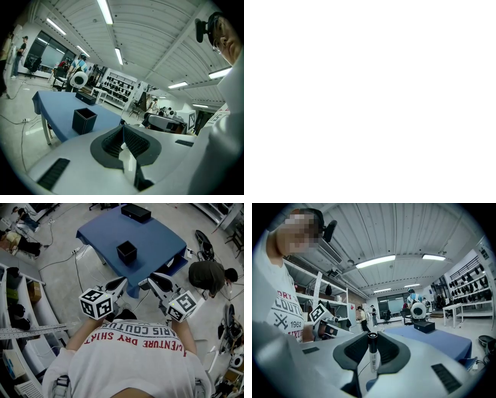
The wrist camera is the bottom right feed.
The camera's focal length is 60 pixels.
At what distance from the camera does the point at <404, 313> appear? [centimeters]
265.2 centimeters

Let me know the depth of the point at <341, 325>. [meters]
1.553 meters

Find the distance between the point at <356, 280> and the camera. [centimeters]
290.1 centimeters

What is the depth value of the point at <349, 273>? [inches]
89.8 inches

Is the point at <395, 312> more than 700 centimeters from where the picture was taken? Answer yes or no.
no

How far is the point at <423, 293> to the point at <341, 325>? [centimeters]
591.1 centimeters

